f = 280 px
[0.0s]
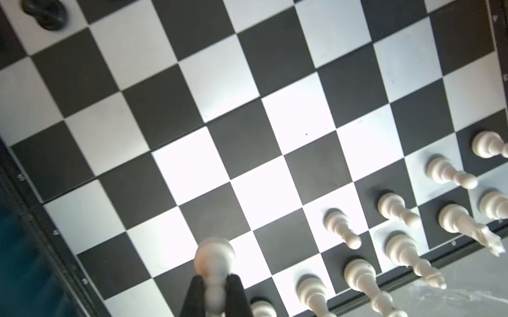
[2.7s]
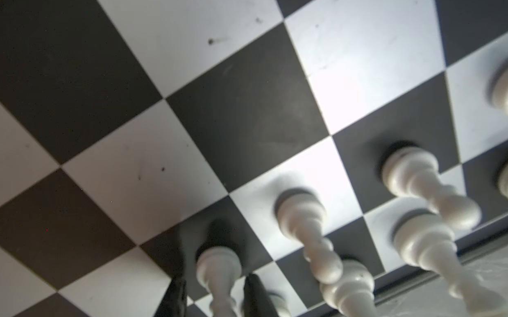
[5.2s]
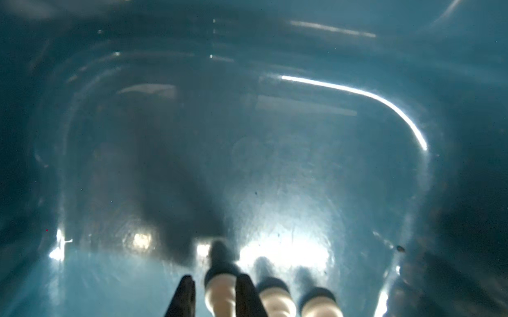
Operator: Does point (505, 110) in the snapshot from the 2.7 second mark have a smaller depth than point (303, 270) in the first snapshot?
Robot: yes
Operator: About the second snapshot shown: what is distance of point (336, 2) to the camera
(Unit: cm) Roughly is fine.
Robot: 7
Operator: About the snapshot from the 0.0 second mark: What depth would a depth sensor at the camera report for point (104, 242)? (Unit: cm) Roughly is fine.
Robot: 17
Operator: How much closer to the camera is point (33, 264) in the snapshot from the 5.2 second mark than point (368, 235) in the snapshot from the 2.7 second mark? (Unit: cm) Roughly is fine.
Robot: 2
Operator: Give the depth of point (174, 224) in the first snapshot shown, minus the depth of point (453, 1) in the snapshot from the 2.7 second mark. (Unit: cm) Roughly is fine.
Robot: 10
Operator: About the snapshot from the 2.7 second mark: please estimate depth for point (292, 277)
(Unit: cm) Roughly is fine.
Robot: 12
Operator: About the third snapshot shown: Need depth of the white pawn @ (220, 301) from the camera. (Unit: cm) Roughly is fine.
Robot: 10
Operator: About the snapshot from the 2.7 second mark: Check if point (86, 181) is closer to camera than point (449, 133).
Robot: yes
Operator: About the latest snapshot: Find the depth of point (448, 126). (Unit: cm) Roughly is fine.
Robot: 9
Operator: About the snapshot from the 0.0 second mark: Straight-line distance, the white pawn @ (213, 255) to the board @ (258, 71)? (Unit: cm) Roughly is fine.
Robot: 10
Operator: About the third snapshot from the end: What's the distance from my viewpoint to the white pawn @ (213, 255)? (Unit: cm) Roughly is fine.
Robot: 10
